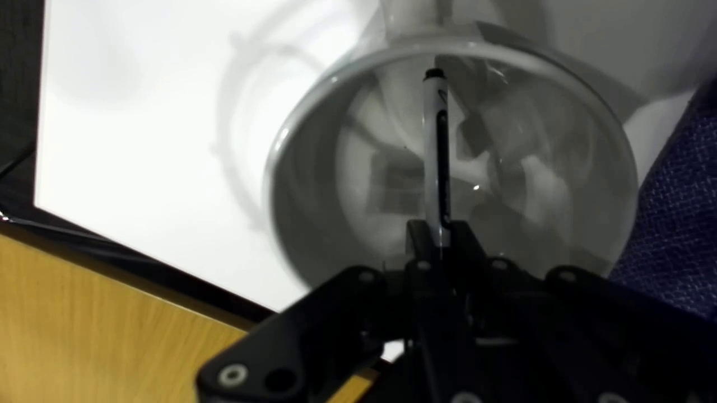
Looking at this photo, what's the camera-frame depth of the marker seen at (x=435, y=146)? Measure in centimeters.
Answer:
15.1 centimeters.
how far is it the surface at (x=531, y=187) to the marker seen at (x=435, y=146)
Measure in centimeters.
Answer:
8.0 centimeters.
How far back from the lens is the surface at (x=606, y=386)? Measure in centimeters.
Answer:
7.3 centimeters.
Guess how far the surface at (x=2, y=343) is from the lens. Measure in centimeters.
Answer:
34.5 centimeters.
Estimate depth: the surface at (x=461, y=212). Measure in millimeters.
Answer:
224 millimeters.
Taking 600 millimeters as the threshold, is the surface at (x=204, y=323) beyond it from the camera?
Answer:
Nope.
